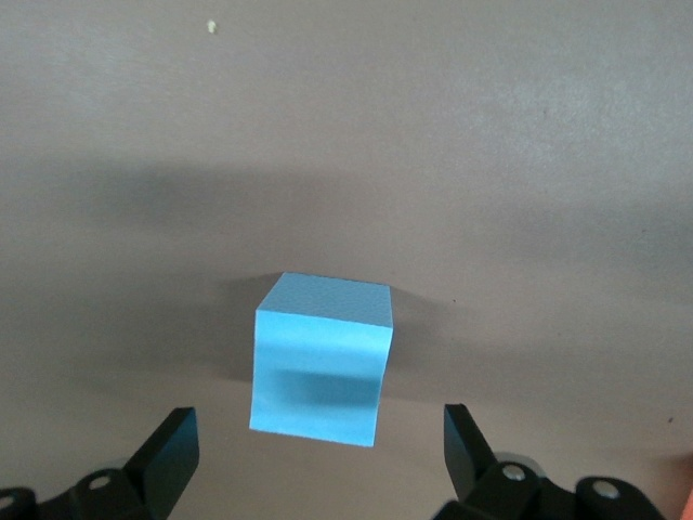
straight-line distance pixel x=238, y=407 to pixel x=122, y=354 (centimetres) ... 7.7
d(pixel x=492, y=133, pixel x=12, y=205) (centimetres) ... 26.3
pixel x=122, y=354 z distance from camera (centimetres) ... 25.2
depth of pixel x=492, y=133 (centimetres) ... 21.0
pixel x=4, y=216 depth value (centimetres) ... 23.4
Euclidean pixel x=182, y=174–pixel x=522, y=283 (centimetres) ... 19.3
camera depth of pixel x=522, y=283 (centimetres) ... 22.9
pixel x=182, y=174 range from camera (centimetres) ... 22.4
